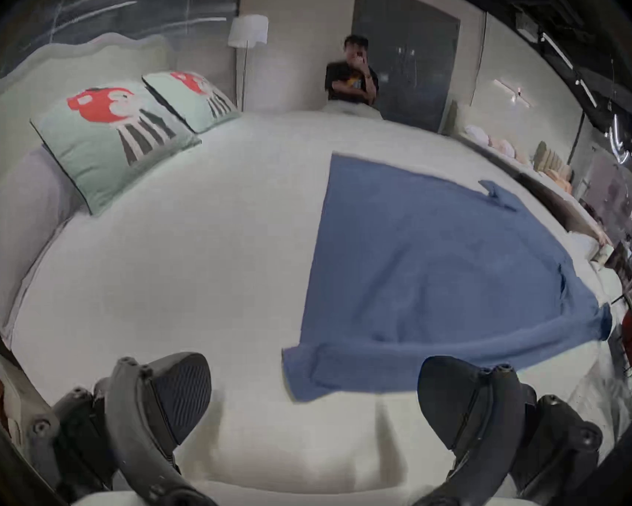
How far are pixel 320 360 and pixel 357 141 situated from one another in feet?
2.054

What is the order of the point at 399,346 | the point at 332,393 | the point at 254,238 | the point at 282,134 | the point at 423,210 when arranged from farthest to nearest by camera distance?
the point at 282,134
the point at 423,210
the point at 254,238
the point at 399,346
the point at 332,393

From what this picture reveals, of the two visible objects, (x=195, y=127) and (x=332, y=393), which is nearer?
(x=332, y=393)

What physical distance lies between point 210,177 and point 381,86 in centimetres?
283.9

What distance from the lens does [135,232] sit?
0.231 metres

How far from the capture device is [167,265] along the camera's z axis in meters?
0.196

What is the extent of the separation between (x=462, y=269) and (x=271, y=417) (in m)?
0.256

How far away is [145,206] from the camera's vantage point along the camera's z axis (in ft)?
0.910

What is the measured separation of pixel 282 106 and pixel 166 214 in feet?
8.584

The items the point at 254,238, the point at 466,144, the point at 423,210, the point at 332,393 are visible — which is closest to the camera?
the point at 332,393

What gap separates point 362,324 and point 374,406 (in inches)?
2.66

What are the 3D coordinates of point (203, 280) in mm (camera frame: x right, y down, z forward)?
(-110, 26, 187)

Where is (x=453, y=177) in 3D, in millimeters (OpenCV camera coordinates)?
(376, -210, 473)

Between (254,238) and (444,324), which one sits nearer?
(444,324)

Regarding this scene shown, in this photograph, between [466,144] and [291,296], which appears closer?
[291,296]

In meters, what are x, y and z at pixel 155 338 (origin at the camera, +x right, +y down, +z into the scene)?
(-0.140, 0.073, 0.137)

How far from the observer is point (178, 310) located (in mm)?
160

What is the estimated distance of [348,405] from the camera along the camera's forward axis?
119 mm

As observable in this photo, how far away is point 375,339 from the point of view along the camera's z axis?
15.6cm

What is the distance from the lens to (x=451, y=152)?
0.755m

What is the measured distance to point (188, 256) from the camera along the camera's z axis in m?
0.208

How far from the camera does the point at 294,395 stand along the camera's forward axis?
122 mm

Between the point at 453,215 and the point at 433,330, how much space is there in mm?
241
